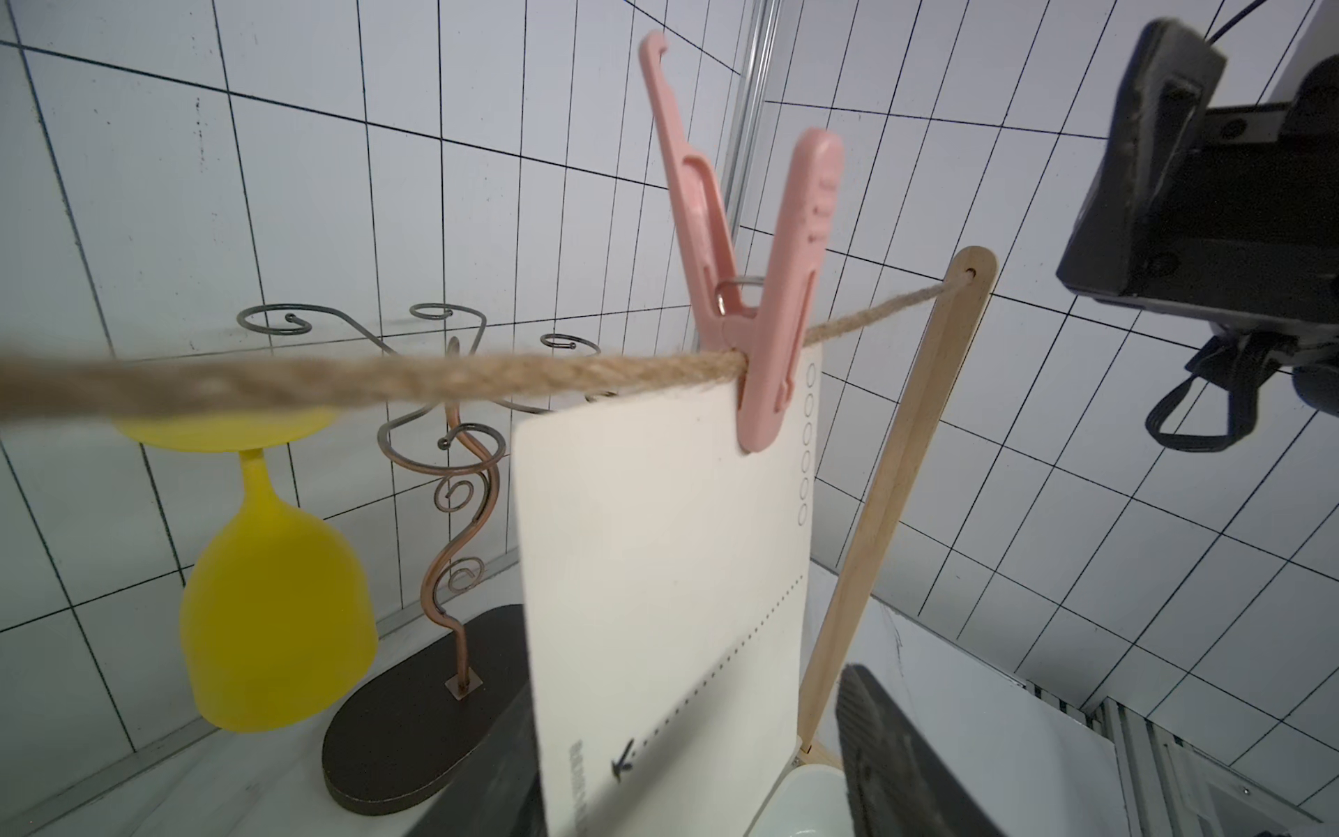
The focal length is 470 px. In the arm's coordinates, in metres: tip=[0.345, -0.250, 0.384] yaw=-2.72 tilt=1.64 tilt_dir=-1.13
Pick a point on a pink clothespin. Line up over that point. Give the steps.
Pink clothespin: pixel (764, 329)
Spot straight below the gripper: (678, 742)
Gap right in the picture ≈ 0.003 m
Gap up in the picture ≈ 0.027 m
Picture right, in the arm's axes = (cos(yaw), sin(yaw)) = (cos(-2.72), sin(-2.72)) = (-0.912, -0.409)
Picture up, in the arm's axes = (-sin(yaw), cos(yaw)) = (0.409, -0.912)
Move = gap right × picture right + gap up × picture up = 0.003 × (-0.912, -0.409) + 0.027 × (0.409, -0.912) = (0.008, -0.026) m
New position = tip + move = (0.345, -0.250) + (0.008, -0.026) = (0.353, -0.276) m
Length of the move = √(0.008² + (-0.026)²) = 0.027 m
Lined up already (within 0.02 m)? 0.027 ≥ 0.02, so no
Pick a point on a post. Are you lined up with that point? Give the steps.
Post: pixel (955, 315)
Spot straight below the gripper: (678, 742)
Gap right in the picture ≈ 0.161 m
Gap up in the picture ≈ 0.234 m
Picture right, in the arm's axes = (cos(yaw), sin(yaw)) = (cos(-2.72), sin(-2.72)) = (-0.912, -0.409)
Picture up, in the arm's axes = (-sin(yaw), cos(yaw)) = (0.409, -0.912)
Move = gap right × picture right + gap up × picture up = 0.161 × (-0.912, -0.409) + 0.234 × (0.409, -0.912) = (-0.051, -0.279) m
New position = tip + move = (0.345, -0.250) + (-0.051, -0.279) = (0.294, -0.529) m
Length of the move = √((-0.051)² + (-0.279)²) = 0.284 m
Lined up (within 0.02 m)? 0.284 ≥ 0.02, so no
